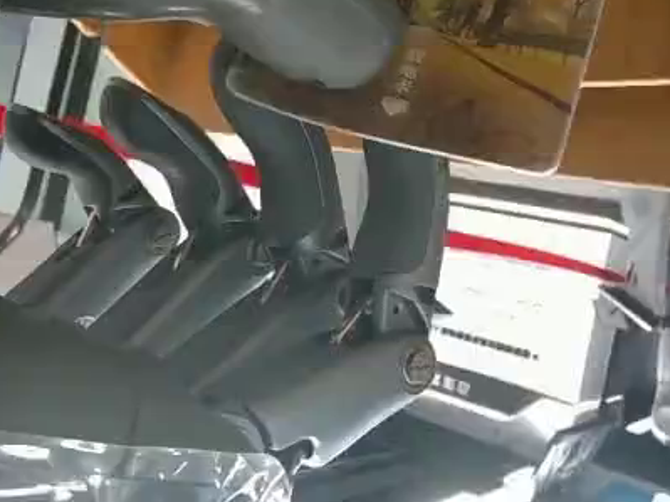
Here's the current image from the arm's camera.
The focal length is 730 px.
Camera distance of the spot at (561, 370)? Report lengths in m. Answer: about 7.096 meters
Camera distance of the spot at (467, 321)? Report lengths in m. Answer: about 7.582 meters
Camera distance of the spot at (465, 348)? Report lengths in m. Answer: about 7.596 meters
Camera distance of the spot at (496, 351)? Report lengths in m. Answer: about 7.432 meters
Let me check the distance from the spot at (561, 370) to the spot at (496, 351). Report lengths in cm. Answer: about 68.0 centimeters
